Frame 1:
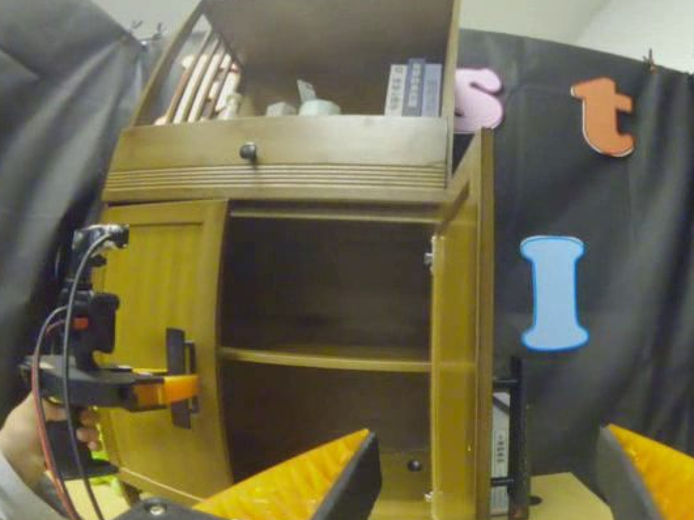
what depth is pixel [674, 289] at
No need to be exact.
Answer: 615 mm
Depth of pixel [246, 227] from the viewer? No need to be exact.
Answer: 603 mm
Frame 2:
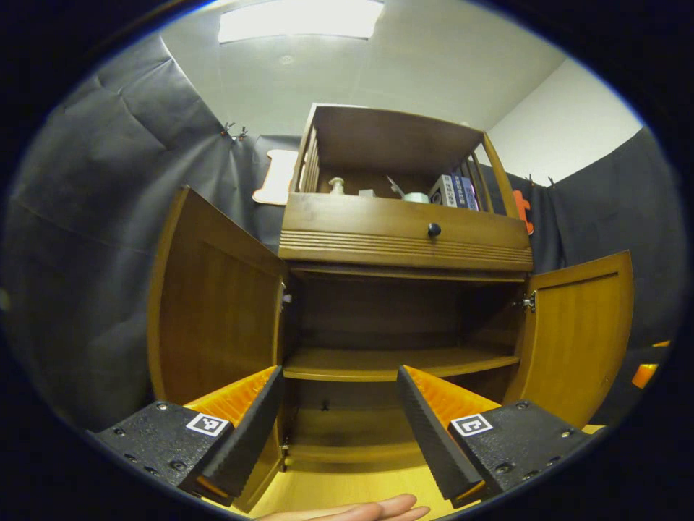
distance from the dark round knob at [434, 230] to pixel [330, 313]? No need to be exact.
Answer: 447 mm
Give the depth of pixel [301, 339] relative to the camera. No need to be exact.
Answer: 685 mm
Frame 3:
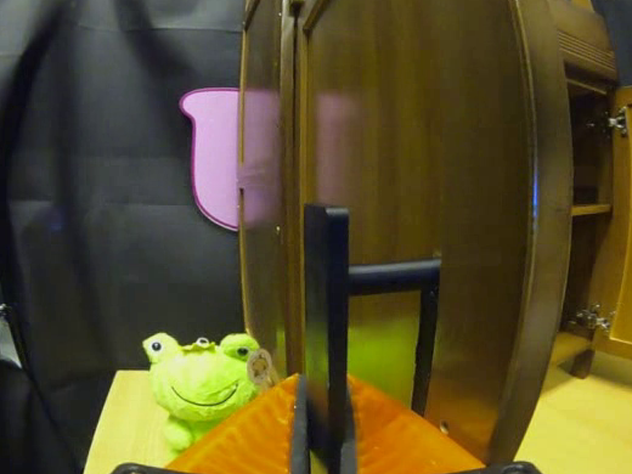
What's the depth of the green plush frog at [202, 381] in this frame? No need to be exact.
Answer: 393 mm
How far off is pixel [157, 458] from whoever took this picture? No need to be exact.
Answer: 408 mm
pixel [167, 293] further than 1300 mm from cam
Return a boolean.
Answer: False
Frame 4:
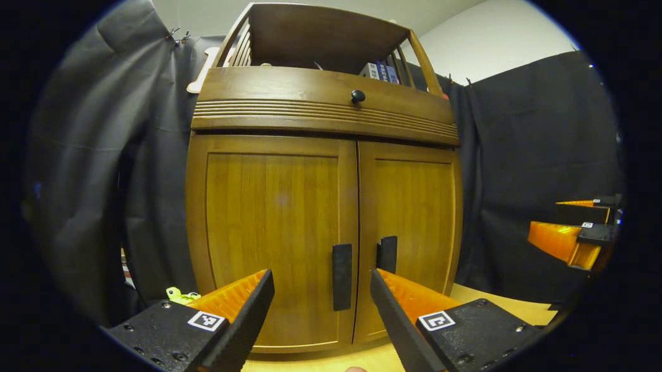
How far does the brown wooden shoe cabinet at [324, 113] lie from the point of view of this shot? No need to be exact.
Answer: 317 mm
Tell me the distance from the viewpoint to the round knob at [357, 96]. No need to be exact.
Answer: 318 mm
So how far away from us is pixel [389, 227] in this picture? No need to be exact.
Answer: 340 mm
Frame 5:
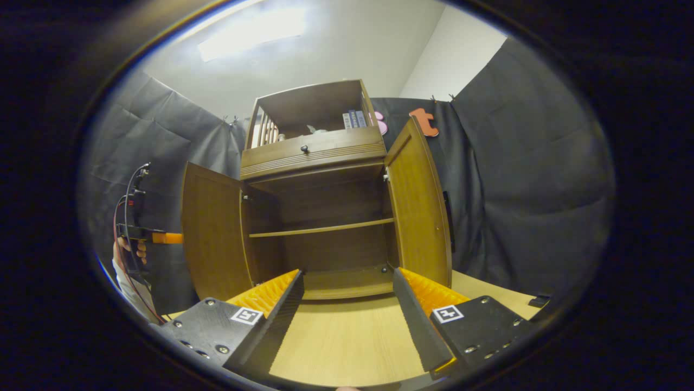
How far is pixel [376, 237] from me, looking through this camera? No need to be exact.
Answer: 715 mm
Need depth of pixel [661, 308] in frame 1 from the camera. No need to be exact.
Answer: 610 mm
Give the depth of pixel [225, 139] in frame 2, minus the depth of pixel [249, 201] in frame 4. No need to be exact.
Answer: 539 mm
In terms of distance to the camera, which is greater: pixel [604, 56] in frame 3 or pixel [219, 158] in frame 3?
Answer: Pixel [219, 158] in frame 3
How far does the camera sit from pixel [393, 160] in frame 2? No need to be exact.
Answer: 792 mm
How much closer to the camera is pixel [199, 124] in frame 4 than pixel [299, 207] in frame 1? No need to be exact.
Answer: 235 mm
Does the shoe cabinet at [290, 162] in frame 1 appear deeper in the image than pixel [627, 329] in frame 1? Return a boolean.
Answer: False
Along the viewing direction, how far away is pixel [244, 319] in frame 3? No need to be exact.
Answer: 691 mm
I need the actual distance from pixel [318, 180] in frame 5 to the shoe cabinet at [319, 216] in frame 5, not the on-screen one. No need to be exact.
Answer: 201 mm
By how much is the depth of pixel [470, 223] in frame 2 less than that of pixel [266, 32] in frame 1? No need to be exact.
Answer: 284 mm
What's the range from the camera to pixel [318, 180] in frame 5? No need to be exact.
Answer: 614 mm
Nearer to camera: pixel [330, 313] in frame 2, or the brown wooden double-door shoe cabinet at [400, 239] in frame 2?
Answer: The brown wooden double-door shoe cabinet at [400, 239] in frame 2
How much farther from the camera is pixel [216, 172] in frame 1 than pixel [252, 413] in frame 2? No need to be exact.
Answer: 431 mm
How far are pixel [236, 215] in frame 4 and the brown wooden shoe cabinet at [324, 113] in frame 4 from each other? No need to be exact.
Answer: 231 mm
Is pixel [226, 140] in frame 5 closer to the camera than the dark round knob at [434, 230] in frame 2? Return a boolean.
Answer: False
